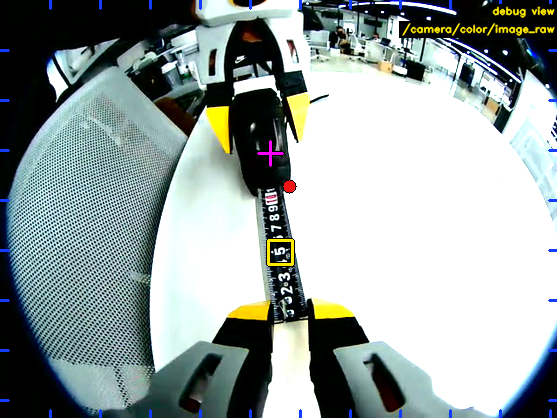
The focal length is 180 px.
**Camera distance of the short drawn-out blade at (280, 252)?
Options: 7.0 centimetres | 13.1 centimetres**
13.1 centimetres

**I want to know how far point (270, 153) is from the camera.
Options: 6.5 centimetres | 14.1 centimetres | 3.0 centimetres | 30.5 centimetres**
14.1 centimetres

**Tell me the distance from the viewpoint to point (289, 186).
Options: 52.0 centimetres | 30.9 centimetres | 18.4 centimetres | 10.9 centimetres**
18.4 centimetres

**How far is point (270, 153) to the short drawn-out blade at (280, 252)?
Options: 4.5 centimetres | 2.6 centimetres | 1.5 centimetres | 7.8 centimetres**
7.8 centimetres

